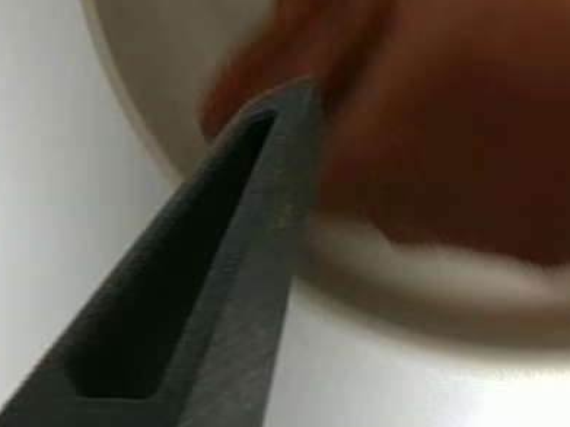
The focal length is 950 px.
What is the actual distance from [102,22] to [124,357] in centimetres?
14.2

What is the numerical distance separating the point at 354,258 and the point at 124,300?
5.51 inches

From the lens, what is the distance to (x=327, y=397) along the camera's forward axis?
0.254m

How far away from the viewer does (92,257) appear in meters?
0.264

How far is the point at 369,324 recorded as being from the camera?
226mm

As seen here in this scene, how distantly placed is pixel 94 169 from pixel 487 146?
0.106 meters

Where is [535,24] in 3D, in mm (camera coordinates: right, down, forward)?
(54, -41, 198)

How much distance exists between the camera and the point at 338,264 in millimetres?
233

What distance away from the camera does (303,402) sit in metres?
0.255

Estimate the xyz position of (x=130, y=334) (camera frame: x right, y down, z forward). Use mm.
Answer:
(-14, 11, 97)

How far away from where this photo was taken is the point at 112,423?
84 mm

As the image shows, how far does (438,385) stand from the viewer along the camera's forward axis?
24.8 centimetres

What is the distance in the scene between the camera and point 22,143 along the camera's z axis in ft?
0.874

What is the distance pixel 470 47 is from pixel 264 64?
48 millimetres

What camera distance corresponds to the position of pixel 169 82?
0.234 metres

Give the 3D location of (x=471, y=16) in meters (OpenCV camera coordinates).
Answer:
(0.040, -0.042, 0.199)
